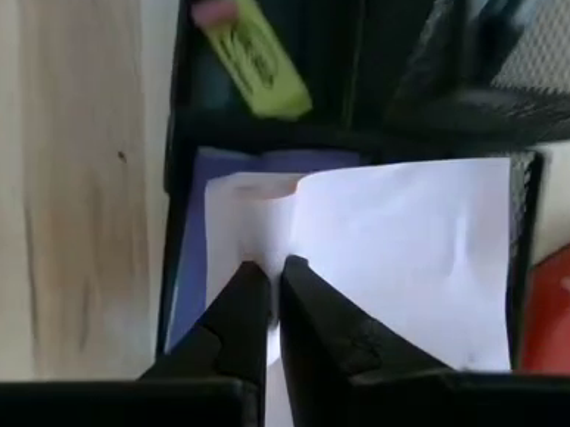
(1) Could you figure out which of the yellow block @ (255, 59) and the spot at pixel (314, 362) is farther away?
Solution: The yellow block @ (255, 59) is further away.
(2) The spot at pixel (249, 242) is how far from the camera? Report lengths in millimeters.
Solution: Its depth is about 101 mm.
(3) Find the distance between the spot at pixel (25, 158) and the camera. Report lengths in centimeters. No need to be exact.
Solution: About 16 cm from the camera.
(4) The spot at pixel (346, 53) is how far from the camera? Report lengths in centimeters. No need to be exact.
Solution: I'd say 17 cm.
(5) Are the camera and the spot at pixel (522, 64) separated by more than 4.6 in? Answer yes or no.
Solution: Yes.
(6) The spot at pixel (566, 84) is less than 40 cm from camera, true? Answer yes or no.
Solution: Yes.
